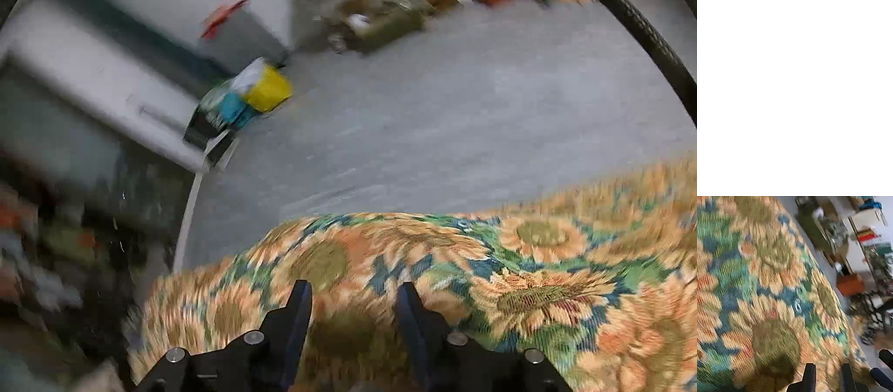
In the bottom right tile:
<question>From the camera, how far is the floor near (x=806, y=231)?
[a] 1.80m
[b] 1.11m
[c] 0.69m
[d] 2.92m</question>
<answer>[a] 1.80m</answer>
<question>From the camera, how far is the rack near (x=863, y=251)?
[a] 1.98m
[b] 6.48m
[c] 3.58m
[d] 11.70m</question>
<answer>[a] 1.98m</answer>
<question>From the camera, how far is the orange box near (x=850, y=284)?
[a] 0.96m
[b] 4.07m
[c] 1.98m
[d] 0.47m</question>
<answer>[c] 1.98m</answer>
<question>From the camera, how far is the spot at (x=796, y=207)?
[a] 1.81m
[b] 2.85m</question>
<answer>[a] 1.81m</answer>
